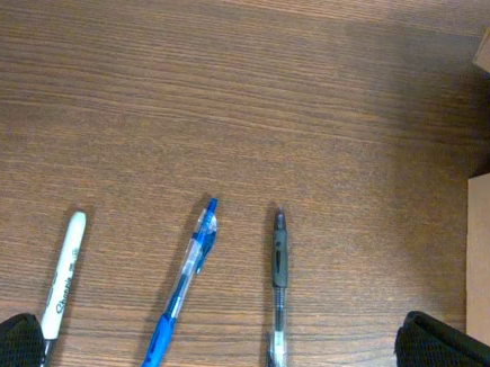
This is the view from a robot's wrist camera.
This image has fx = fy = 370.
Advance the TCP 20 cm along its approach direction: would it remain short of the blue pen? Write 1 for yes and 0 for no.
0

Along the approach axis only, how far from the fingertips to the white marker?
11.1 cm.

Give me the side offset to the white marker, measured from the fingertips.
Left by 11.5 cm.

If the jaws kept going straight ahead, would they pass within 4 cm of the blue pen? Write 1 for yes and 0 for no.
0

